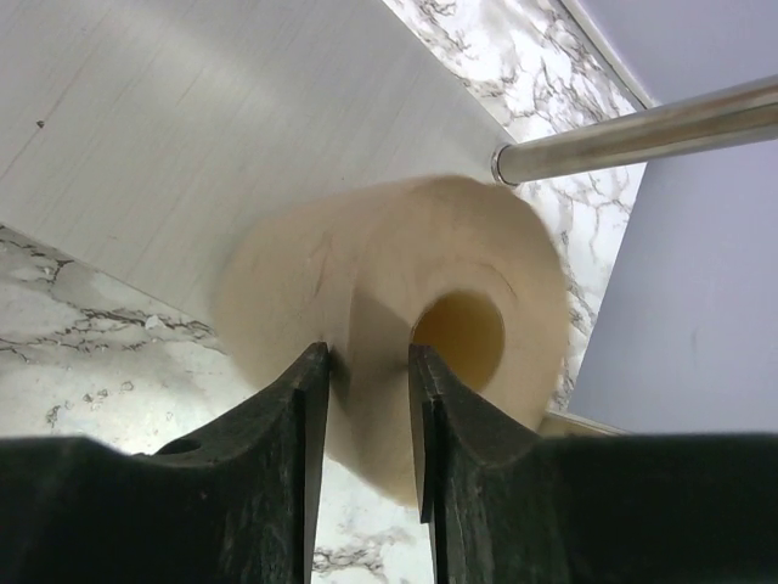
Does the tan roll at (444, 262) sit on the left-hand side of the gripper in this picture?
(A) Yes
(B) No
B
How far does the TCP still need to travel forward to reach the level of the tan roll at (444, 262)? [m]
0.024 meters
